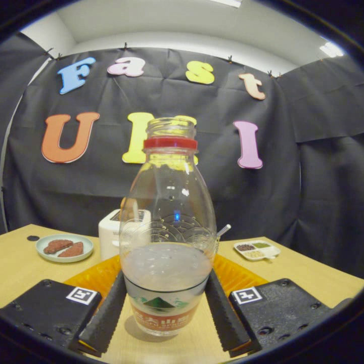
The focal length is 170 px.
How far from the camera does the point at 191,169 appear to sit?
0.094 meters

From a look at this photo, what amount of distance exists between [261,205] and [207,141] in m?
0.482

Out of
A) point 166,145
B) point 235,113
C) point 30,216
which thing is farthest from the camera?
point 235,113

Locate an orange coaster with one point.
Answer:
[90,278]

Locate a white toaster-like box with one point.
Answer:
(111, 234)

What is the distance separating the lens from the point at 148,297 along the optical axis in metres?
0.076

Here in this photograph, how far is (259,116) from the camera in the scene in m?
0.867

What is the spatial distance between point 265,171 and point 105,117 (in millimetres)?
883

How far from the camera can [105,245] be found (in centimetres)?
31.6

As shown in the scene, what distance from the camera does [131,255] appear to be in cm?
8.2

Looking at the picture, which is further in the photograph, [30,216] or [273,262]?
[30,216]

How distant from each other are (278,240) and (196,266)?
1056 millimetres

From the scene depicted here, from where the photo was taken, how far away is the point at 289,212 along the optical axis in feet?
2.867

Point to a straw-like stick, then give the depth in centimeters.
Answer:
(224, 230), 45.7 centimeters

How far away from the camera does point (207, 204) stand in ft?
0.305

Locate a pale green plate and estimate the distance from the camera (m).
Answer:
(64, 248), 0.390 m

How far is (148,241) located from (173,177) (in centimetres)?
4.1

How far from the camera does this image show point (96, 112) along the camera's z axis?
2.218 ft

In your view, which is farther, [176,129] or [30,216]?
[30,216]

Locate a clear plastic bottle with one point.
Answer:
(166, 212)

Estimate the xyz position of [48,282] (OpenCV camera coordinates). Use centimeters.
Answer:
(-7.4, 6.5, 5.2)

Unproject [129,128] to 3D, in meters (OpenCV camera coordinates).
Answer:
(-0.233, -0.285, 0.702)
